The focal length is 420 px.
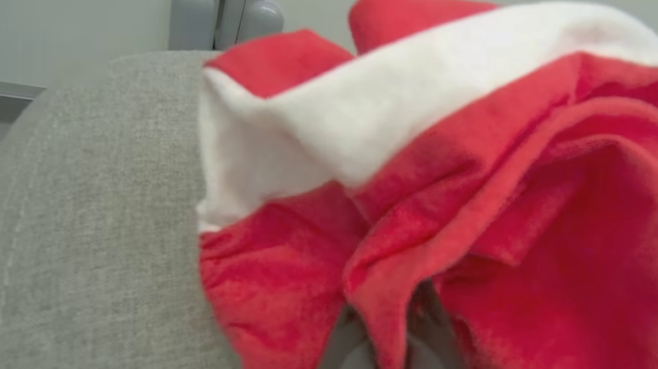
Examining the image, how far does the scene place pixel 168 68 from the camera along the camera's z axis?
0.200 metres

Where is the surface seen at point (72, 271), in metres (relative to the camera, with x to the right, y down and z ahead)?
(-0.075, 0.026, 0.128)

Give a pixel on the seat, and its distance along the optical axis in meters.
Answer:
(89, 261), 0.130 meters

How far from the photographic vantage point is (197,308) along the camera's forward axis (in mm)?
121

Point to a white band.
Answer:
[468,65]

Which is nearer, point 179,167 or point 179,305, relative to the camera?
point 179,305

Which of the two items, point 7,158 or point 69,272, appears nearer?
point 69,272

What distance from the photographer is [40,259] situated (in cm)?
13.2

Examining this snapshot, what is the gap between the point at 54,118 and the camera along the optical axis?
178 millimetres

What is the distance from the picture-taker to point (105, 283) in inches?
4.93

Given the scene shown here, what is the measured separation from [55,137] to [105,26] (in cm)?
33.9

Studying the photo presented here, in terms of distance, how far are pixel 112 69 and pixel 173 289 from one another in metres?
0.123

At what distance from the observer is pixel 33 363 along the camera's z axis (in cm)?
11.2

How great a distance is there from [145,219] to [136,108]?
0.189ft

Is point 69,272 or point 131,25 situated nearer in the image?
point 69,272

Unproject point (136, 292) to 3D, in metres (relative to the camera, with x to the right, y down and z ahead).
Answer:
(-0.055, 0.031, 0.123)

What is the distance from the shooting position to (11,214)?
0.484 feet

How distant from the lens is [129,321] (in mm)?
118

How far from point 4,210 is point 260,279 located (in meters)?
0.103
